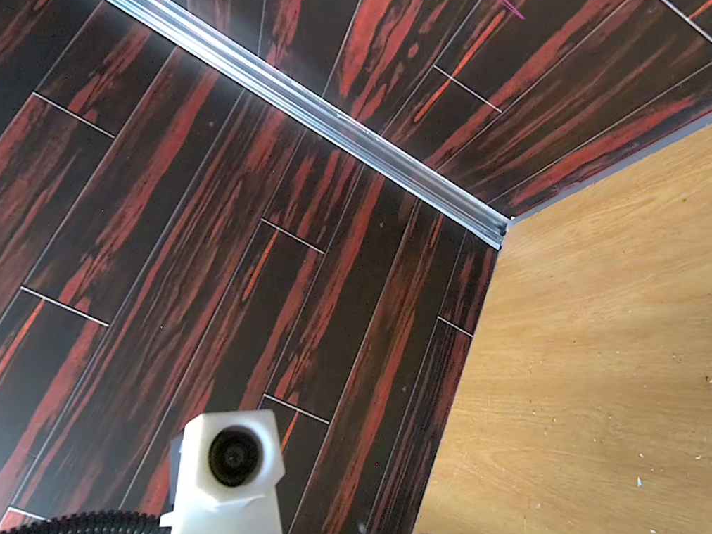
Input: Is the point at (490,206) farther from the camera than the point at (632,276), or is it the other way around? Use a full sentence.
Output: In terms of distance to the camera, between the point at (490,206) and the point at (632,276) the larger belongs to the point at (490,206).
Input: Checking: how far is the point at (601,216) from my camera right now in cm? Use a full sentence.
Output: Measured from the camera, the point at (601,216) is 57.5 cm away.
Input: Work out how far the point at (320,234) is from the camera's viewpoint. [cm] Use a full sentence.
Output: From the viewpoint of this photo, the point at (320,234) is 79.0 cm away.
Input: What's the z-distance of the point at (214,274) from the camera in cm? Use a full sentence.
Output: The point at (214,274) is at a depth of 72.8 cm.
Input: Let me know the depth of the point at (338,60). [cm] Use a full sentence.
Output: The distance between the lens and the point at (338,60) is 69.1 cm.
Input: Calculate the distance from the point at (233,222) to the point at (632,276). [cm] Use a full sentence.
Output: The point at (233,222) and the point at (632,276) are 55.7 cm apart.
